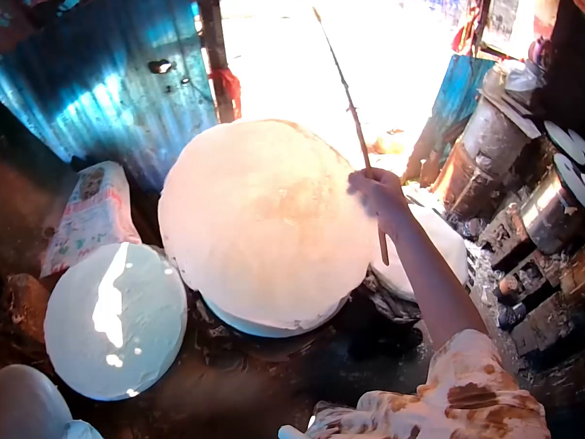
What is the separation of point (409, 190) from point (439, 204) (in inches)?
9.13

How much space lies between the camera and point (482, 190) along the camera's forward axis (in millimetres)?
1577

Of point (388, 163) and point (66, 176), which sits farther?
point (388, 163)

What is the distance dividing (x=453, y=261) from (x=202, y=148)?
2.565 feet

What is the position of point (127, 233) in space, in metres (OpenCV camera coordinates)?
(-0.541, 0.040, 0.866)

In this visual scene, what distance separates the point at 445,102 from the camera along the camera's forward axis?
147.9 centimetres

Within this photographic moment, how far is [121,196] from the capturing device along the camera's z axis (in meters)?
0.98

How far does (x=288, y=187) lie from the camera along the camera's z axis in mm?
468

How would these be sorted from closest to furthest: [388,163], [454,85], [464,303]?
[464,303] → [454,85] → [388,163]

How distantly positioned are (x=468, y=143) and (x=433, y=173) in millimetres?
509

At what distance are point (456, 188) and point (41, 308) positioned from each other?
7.052 feet

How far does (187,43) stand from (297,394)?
4.691 feet

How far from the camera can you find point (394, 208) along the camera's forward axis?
0.42 metres

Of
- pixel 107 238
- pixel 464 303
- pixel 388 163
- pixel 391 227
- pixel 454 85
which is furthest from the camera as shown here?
pixel 388 163

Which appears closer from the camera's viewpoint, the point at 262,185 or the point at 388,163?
the point at 262,185

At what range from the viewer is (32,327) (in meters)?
0.56

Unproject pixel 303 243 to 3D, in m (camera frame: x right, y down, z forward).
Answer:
(0.018, 0.038, 0.481)

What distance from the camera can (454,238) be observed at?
2.874 ft

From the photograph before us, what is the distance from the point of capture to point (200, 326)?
0.68m

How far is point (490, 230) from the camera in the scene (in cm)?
153.5

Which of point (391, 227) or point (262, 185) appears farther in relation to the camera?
point (262, 185)

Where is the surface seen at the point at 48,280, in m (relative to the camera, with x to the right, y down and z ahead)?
(-0.803, 0.189, 0.719)

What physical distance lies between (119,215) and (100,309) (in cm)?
46.3
